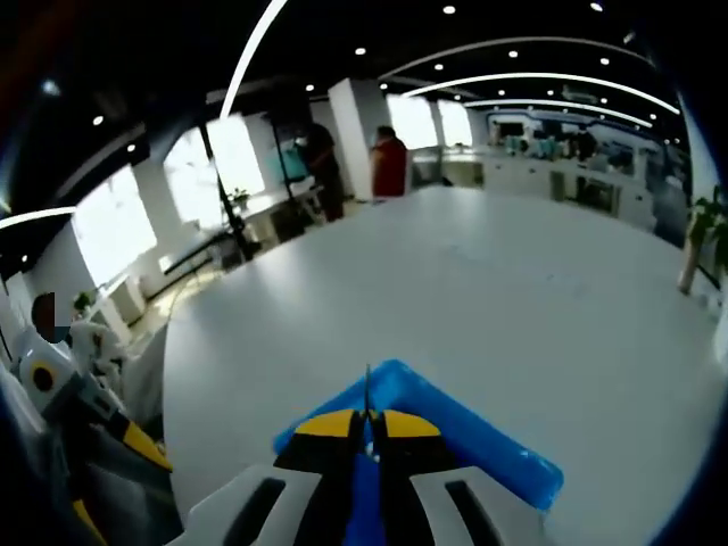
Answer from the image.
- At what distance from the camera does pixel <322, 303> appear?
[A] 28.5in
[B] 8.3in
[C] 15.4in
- C
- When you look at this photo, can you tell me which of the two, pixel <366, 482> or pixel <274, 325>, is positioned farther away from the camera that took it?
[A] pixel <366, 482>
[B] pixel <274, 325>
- B
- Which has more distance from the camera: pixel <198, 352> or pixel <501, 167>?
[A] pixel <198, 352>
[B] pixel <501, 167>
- B
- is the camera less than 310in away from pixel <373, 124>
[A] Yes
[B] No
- A
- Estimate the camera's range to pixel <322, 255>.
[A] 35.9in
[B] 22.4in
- B
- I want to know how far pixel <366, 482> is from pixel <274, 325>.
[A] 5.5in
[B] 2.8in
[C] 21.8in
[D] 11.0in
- D
